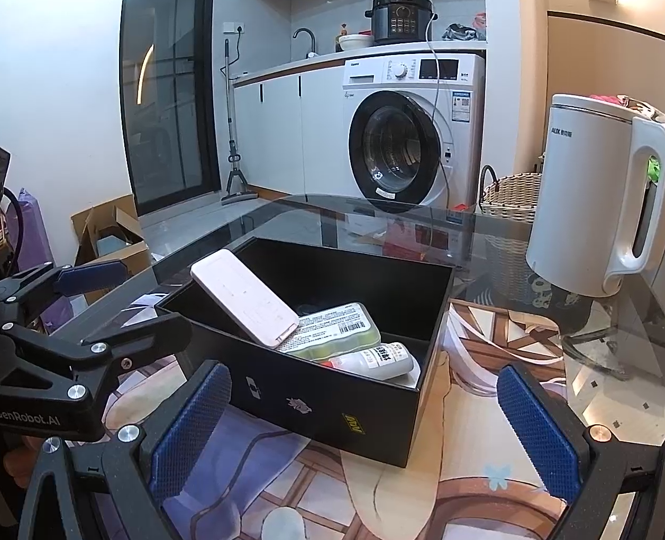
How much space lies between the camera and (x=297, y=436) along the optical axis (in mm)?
195

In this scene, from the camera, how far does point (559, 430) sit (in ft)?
0.194

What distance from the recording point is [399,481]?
16.2 centimetres

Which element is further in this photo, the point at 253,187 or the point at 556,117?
the point at 253,187

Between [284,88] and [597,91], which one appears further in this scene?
[284,88]

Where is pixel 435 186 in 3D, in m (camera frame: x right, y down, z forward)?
(0.396, -0.328, 1.194)

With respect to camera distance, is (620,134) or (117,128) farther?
(117,128)

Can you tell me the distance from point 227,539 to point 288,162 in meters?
1.998

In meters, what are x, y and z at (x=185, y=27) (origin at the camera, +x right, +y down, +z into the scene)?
(-1.173, -1.826, 1.767)

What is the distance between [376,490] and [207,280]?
0.611 ft

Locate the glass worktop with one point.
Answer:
[613,385]

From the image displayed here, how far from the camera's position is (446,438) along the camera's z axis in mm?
185

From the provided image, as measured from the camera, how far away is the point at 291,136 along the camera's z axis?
182.2 centimetres

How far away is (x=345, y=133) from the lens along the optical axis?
148.8 cm

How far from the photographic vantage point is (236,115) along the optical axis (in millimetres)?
2192

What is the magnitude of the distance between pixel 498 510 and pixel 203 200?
2667mm

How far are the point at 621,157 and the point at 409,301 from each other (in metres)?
0.287

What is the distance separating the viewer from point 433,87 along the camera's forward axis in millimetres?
1039
